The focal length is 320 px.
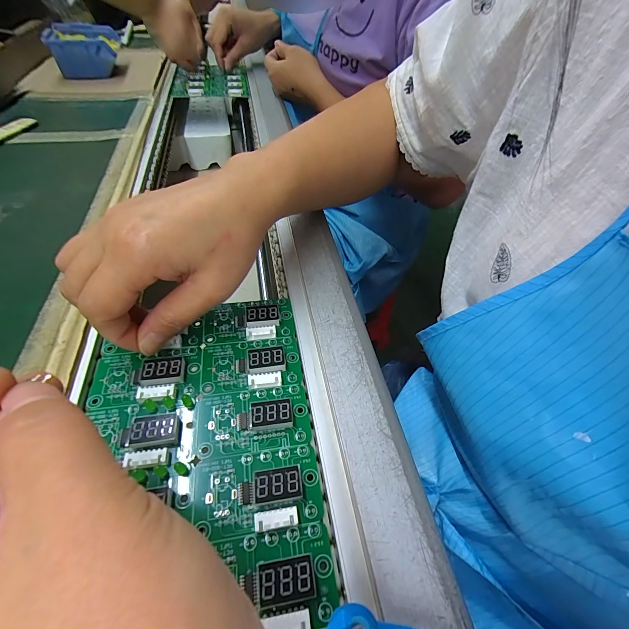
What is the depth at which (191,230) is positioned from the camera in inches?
6.48

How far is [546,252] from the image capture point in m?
0.177

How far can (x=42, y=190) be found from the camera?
0.302 metres

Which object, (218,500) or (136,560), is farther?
(218,500)

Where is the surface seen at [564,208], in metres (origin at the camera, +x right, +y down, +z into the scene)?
(0.134, -0.057, 0.171)

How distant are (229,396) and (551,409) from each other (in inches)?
6.79

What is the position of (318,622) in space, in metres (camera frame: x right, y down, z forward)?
(0.002, 0.127, 0.132)

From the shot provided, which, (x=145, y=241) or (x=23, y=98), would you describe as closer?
(x=145, y=241)

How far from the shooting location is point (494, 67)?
0.197 m

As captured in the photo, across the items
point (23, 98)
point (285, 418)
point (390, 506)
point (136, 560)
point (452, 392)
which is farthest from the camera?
point (23, 98)

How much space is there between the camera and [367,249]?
61.4 centimetres

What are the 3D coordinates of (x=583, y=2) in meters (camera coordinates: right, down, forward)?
(0.135, -0.157, 0.160)

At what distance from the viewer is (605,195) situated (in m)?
0.154

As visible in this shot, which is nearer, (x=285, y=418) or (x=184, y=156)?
(x=285, y=418)

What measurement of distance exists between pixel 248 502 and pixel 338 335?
0.353 ft

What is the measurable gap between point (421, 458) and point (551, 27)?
306 millimetres

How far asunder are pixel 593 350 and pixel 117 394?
250 millimetres

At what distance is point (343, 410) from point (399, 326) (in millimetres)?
1264

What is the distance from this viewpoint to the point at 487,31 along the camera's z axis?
7.69 inches

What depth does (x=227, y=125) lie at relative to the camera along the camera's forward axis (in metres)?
0.588

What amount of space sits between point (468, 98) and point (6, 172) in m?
0.427

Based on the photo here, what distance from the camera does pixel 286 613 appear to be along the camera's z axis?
0.129 m

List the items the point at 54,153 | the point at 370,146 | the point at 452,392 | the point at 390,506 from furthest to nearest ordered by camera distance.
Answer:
the point at 54,153 → the point at 370,146 → the point at 452,392 → the point at 390,506
